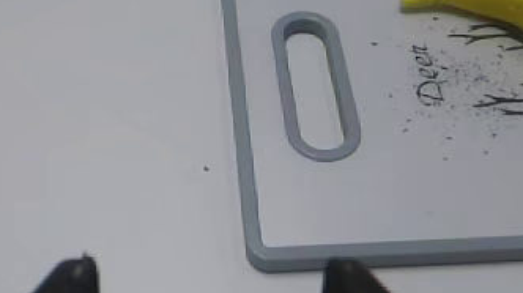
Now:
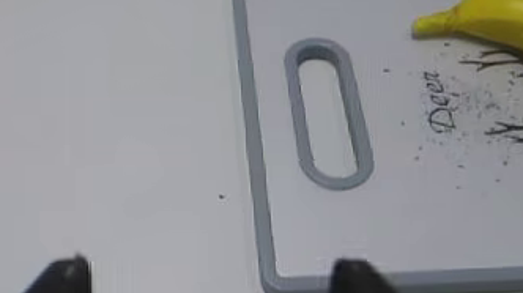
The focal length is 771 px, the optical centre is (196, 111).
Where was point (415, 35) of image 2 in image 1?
[403, 9]
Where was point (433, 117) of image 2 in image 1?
[422, 90]
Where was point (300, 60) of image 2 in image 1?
[287, 34]
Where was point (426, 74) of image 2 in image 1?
[414, 48]
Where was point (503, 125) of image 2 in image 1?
[491, 97]
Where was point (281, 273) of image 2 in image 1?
[267, 243]
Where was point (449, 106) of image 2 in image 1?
[438, 79]
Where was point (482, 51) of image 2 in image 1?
[471, 24]
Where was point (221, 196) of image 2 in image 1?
[206, 167]
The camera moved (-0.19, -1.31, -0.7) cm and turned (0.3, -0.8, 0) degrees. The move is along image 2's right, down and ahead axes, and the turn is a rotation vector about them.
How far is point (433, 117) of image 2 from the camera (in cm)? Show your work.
Match in image 1: (422, 90)
Lens distortion: small
Without the rotation = (422, 90) rotated by (-0.3, 0.8, 0) degrees = (434, 94)
Parallax in y = 94 - 117 = -23 px
Pixels from centre = 94 - 111 = -17 px
Depth = (focal length × move down - pixels from centre × move ahead) / parallax = (771 × (-1.31) - (-17) × (-0.7)) / (-23) = (-1010.01 - 11.9) / (-23) = -1021.91 / (-23) = 44.4 cm
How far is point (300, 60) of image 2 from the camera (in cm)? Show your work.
Match in image 1: (287, 34)
Lens distortion: small
Without the rotation = (287, 34) rotated by (-0.3, 0.8, 0) degrees = (298, 38)
Parallax in y = 38 - 60 = -22 px
Pixels from centre = 38 - 111 = -73 px
Depth = (focal length × move down - pixels from centre × move ahead) / parallax = (771 × (-1.31) - (-73) × (-0.7)) / (-22) = (-1010.01 - 51.1) / (-22) = -1061.11 / (-22) = 48.2 cm
